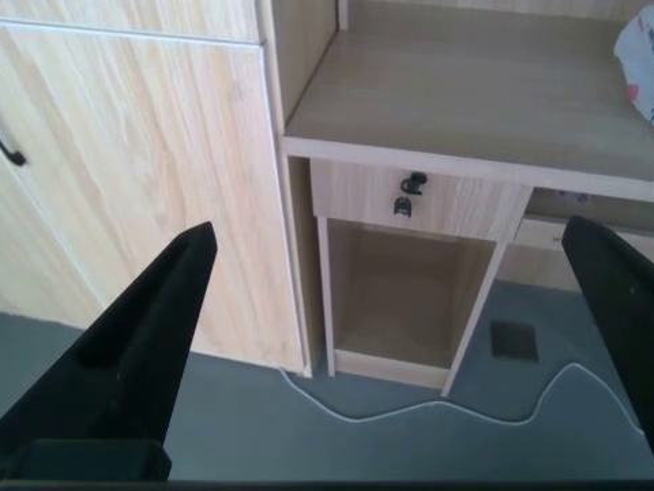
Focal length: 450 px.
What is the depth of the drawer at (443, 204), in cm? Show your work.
Physical span ~ 28.3 cm
Endpoints: (312, 188), (521, 214)
Span in the image = sqrt((521 - 312)**2 + (214 - 188)**2) = 211 px
Depth = focal length * physical span / span in the image = 450 * 28.3 / 211 = 60.4 cm
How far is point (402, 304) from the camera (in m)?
1.055
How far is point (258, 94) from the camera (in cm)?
52.3
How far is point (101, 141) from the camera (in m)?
0.615
